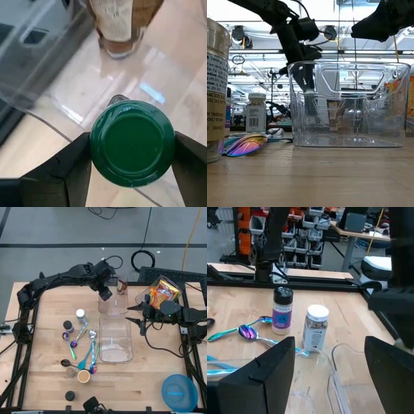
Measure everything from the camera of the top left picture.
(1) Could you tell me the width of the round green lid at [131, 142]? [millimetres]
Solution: I'd say 41 millimetres.
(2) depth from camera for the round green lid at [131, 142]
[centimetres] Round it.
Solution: About 9 centimetres from the camera.
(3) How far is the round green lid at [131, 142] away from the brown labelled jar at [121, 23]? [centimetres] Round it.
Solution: Approximately 13 centimetres.
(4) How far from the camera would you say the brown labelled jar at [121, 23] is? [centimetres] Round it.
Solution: About 17 centimetres from the camera.
